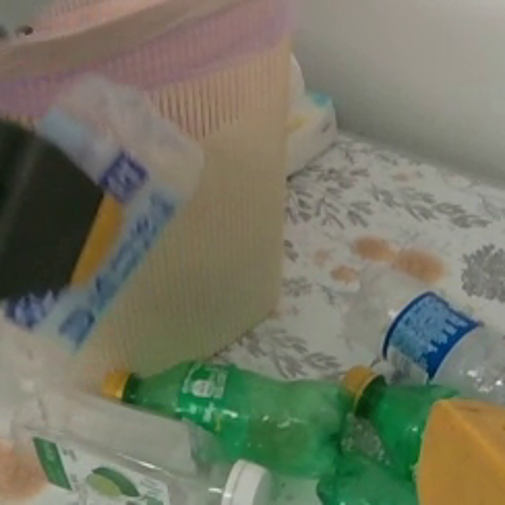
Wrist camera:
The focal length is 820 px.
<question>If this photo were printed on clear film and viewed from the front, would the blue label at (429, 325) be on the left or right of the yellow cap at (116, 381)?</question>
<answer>right</answer>
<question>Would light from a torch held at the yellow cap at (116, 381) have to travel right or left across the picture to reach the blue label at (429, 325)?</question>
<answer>right</answer>
